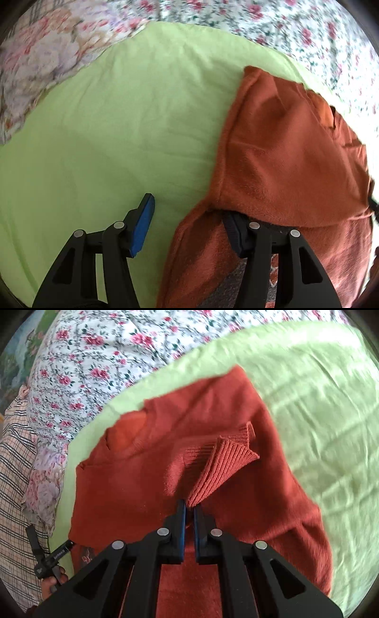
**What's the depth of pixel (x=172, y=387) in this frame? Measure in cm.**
25.4 centimetres

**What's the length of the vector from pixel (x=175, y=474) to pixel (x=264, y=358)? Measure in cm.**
22.6 centimetres

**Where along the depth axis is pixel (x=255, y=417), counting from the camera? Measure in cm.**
13.9 centimetres

